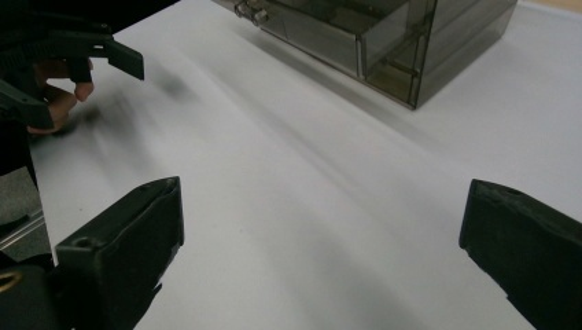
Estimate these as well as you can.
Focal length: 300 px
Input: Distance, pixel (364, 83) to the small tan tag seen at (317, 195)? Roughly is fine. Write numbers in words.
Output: Not found.
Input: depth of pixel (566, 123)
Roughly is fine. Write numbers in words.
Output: Twenty-one centimetres.
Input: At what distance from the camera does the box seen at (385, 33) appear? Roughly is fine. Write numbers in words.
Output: Eighteen centimetres.
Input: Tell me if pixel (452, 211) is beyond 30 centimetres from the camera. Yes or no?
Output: No.
